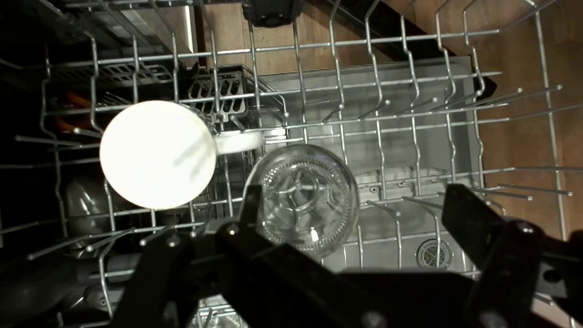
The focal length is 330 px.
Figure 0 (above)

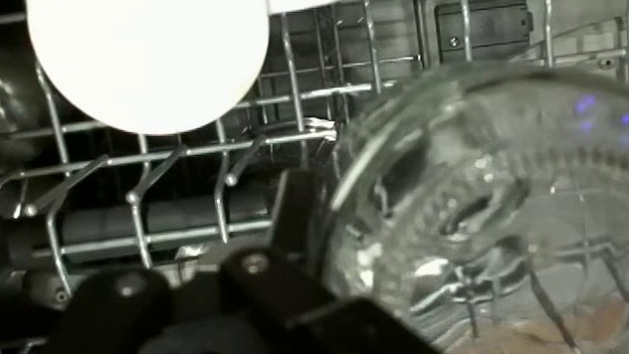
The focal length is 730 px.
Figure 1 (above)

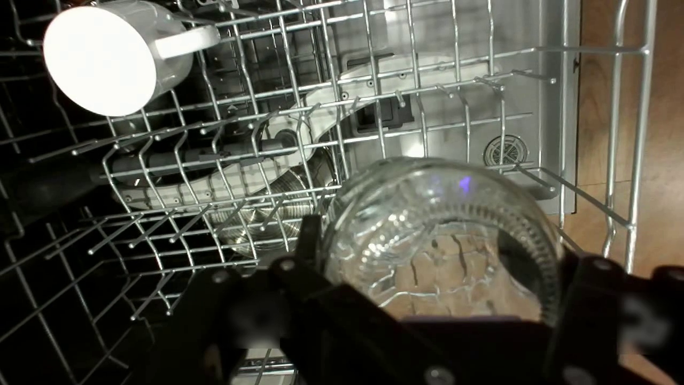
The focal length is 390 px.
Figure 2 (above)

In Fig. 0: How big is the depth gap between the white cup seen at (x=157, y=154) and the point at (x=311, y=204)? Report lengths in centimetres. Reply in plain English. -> Something like 3.6 centimeters.
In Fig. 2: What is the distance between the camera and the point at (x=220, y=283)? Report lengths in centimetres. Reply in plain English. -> Its depth is about 10.6 centimeters.
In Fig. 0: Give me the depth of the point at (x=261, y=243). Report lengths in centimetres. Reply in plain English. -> Looks like 10.7 centimeters.
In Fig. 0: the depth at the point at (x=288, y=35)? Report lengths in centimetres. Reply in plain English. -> The point at (x=288, y=35) sits about 96.2 centimeters away.
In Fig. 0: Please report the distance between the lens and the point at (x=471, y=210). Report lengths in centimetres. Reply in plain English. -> That's 13.7 centimeters.
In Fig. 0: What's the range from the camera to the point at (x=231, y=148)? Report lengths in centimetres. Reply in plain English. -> Roughly 26.8 centimeters.
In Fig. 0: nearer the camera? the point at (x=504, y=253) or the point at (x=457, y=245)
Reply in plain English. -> That would be the point at (x=504, y=253).
